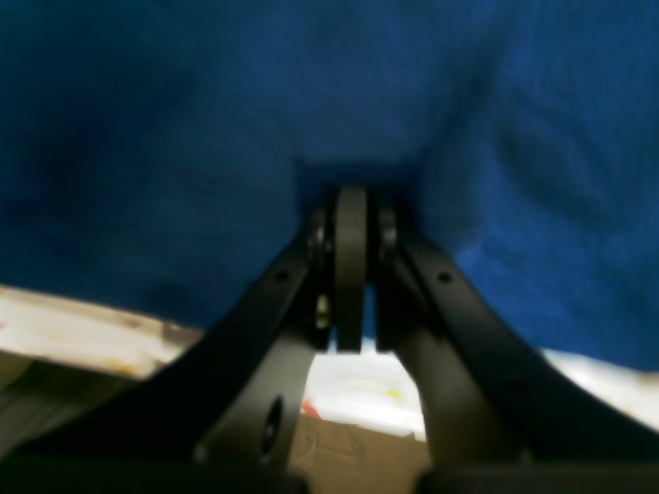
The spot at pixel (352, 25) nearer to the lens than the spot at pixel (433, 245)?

No

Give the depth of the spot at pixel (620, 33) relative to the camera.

10.6 centimetres

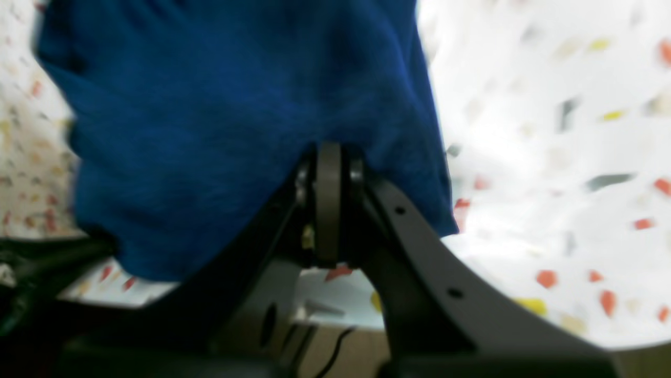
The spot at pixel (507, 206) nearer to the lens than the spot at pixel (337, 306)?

Yes

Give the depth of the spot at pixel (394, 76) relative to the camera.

12.5 centimetres

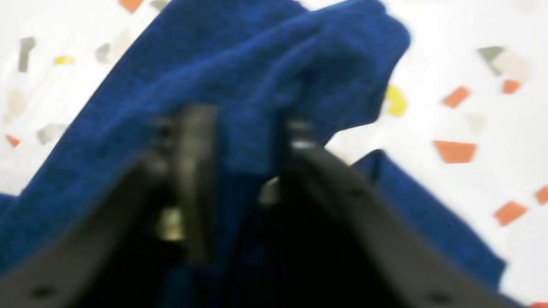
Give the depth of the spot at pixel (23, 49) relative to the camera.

13.9 centimetres

